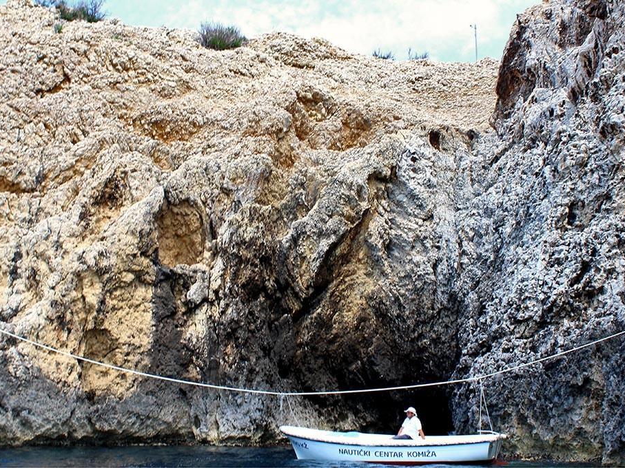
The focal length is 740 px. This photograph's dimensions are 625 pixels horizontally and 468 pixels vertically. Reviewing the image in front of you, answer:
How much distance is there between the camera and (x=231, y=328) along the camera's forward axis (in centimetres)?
1302

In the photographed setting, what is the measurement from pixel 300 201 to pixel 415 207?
2125 mm

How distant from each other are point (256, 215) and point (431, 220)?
3155 mm

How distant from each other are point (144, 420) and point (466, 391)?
17.9 feet

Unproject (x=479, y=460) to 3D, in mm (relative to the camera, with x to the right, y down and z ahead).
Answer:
(2450, 3315, 10915)

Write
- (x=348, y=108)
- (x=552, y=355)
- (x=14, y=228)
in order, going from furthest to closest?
(x=348, y=108) > (x=14, y=228) > (x=552, y=355)

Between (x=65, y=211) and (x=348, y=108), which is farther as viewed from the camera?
(x=348, y=108)

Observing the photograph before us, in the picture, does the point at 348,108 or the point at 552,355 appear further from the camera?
the point at 348,108

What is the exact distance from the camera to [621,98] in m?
11.4

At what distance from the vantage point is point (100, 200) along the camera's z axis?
43.2ft

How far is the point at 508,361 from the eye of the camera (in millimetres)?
11473

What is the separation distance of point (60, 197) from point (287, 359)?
5.09 m

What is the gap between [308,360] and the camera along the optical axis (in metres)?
13.7

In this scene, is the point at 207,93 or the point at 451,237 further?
the point at 207,93

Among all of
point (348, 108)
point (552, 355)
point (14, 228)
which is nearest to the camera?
point (552, 355)

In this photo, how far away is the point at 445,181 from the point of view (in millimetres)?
13895

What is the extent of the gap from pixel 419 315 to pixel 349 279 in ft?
4.66

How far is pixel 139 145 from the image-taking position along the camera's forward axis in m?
14.0

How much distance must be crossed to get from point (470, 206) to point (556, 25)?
4.01m

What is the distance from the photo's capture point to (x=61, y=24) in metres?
16.0

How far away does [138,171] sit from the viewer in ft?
44.0

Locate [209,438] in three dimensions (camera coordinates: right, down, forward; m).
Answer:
(-1.80, 3.60, 12.93)

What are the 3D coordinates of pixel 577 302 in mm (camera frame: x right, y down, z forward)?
(3847, 998, 10891)
